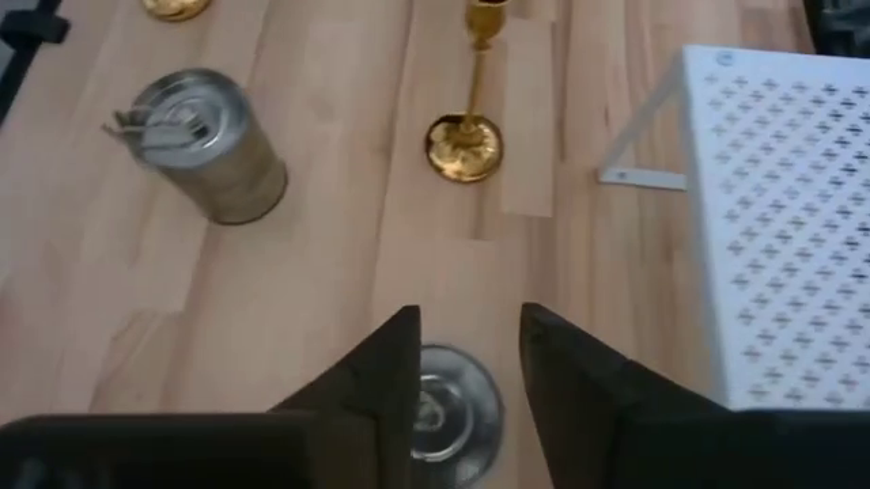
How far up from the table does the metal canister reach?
9.1 cm
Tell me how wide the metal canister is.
6.7 cm
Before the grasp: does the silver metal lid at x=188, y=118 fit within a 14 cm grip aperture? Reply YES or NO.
YES
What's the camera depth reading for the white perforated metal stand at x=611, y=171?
36.9 cm
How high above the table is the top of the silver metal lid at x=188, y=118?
9.1 cm
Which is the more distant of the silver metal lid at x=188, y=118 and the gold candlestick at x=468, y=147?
The gold candlestick
